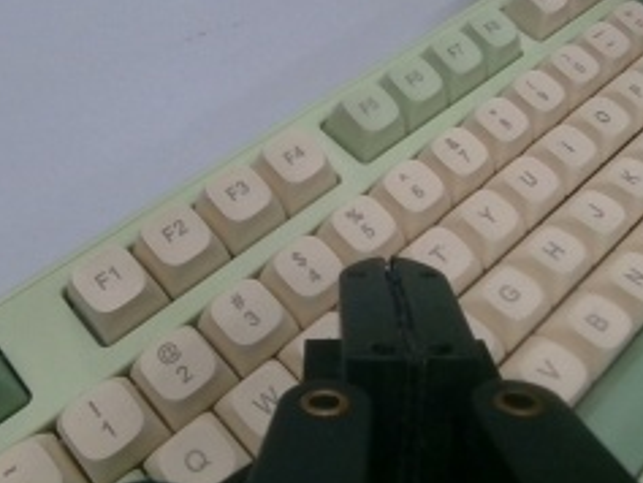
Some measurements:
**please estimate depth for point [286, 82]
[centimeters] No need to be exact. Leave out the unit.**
24

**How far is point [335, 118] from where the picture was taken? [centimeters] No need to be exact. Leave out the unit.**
17

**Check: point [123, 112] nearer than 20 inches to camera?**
Yes.

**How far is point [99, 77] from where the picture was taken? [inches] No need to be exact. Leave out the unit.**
9

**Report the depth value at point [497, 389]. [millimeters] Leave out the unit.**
72

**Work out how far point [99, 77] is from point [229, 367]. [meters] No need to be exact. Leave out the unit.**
0.15

